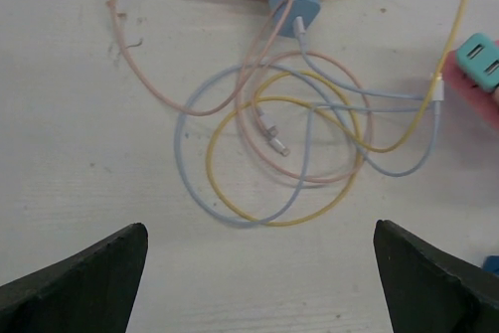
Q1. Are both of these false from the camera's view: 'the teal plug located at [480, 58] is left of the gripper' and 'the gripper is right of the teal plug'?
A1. yes

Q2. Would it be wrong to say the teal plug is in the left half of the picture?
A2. yes

